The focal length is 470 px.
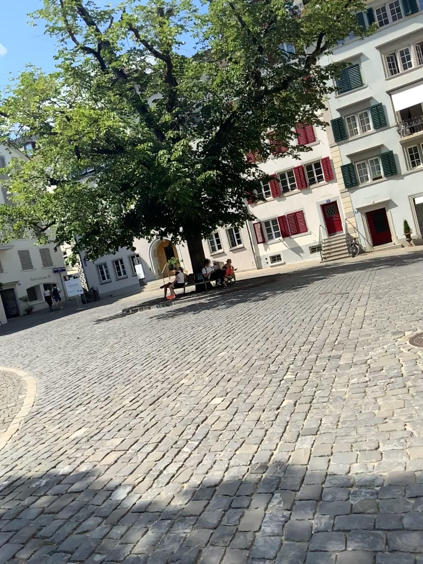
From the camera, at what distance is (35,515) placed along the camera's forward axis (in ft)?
9.86

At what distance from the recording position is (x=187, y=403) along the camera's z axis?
4.61m

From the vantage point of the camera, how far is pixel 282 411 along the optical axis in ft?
12.5

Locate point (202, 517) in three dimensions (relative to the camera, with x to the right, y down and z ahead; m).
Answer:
(-0.05, 1.30, 2.59)

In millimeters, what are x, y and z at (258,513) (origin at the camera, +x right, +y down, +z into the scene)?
(241, 1235, 2500)

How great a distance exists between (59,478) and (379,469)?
2240mm

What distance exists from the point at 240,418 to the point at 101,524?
1452mm

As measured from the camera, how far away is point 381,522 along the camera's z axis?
86.4 inches

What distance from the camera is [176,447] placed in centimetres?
361

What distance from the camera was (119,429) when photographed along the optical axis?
4.28 meters

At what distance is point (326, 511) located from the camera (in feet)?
7.77

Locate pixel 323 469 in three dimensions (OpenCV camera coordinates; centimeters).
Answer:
(66, 112, 279)

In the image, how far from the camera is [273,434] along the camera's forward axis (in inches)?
136

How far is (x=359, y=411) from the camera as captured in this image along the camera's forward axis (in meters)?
3.49
